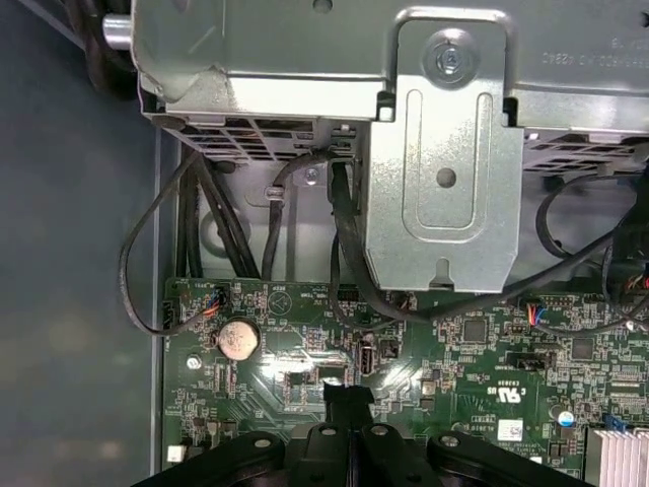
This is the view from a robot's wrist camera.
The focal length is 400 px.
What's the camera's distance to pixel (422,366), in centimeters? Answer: 21.3
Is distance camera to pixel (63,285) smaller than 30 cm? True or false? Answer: True
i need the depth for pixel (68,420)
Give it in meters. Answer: 0.137
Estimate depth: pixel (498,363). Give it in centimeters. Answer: 21.3
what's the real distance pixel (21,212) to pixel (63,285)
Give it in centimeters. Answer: 2.9
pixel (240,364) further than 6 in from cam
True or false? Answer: True
